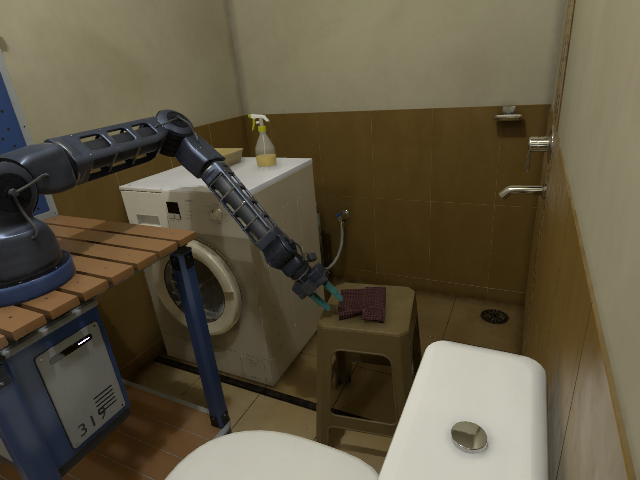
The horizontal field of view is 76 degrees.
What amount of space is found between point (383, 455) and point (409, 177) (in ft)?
4.264

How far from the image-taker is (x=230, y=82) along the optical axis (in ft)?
7.457

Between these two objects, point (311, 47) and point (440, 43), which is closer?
point (440, 43)

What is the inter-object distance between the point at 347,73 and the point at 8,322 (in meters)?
1.774

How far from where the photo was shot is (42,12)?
1.382 m

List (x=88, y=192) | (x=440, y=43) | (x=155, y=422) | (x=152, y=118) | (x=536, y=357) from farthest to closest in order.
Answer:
1. (x=440, y=43)
2. (x=88, y=192)
3. (x=155, y=422)
4. (x=152, y=118)
5. (x=536, y=357)

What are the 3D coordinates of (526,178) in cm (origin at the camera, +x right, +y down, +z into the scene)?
(94.3, -28.1, 188.5)

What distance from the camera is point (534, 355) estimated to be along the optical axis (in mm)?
1065

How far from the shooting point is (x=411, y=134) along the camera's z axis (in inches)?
80.03

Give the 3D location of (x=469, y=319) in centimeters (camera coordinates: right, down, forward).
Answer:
(74.5, 39.6, 205.8)

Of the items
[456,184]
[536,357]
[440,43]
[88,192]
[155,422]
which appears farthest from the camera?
[456,184]

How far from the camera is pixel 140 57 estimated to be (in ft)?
5.711

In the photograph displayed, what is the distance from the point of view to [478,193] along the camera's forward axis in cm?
200.3

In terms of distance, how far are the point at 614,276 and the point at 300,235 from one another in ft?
4.911

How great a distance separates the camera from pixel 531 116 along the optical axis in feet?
5.846

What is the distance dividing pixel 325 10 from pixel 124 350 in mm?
1826

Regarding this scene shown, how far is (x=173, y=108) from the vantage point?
1929 millimetres

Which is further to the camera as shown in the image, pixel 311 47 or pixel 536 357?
pixel 311 47

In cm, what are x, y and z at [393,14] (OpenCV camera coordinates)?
(33.2, -101.8, 186.4)

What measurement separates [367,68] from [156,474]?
1.857 metres

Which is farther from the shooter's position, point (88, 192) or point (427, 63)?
point (427, 63)

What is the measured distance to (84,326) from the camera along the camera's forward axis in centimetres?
89.2

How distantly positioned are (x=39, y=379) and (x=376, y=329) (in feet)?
2.699
